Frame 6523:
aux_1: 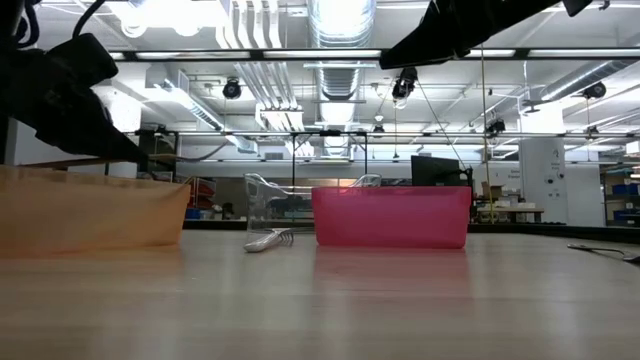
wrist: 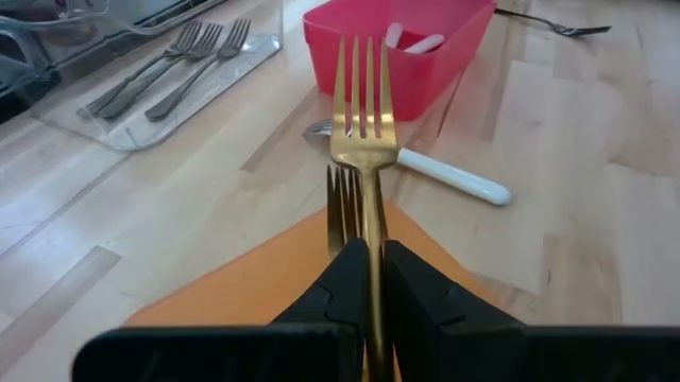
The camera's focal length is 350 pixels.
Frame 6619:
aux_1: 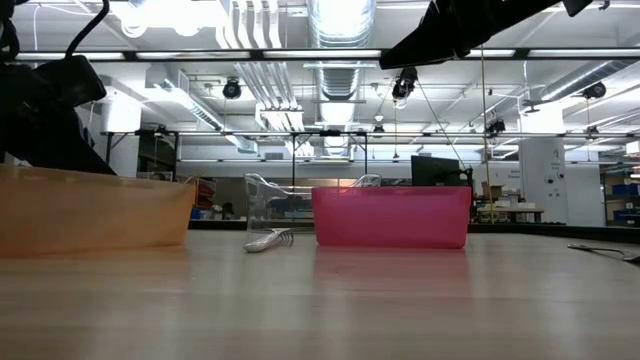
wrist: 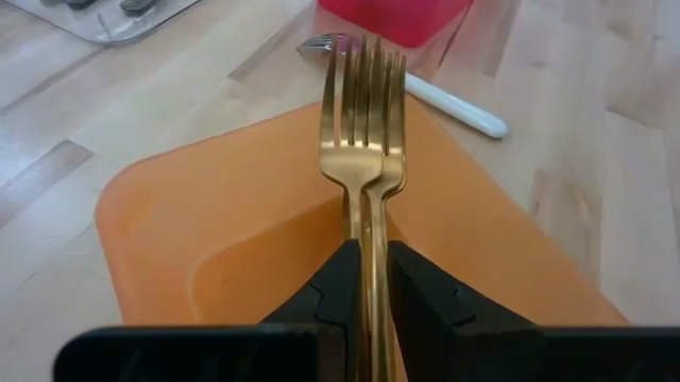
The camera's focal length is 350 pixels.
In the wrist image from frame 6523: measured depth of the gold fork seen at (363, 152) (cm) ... 12.7
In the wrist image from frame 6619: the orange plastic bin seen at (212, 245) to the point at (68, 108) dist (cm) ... 13.7
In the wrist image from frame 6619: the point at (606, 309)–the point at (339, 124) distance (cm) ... 16.7
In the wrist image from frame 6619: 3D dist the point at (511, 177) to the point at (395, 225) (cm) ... 8.9
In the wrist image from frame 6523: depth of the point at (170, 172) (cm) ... 26.2
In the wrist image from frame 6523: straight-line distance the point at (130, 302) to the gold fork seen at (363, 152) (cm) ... 16.3
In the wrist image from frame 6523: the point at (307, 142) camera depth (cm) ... 28.5
